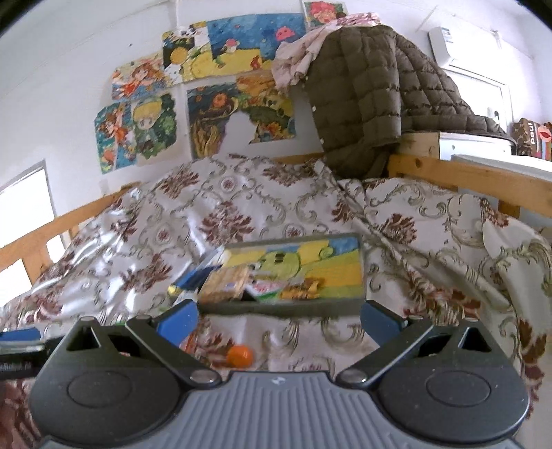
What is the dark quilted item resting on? It is draped over the wooden rail.
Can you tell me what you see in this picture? Your gripper is facing a room draped with a white and brown floral cloth, with a shallow tray of items, a small orange ball, a dark quilted item and colourful pictures on the wall.
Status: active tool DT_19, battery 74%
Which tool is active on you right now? DT_19
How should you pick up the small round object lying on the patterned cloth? Grip it gently around its middle so it doesn't roll.
closest to cam between the small orange ball near [239, 356] and the surface at [121, 239]? Return JSON. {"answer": "small orange ball near [239, 356]"}
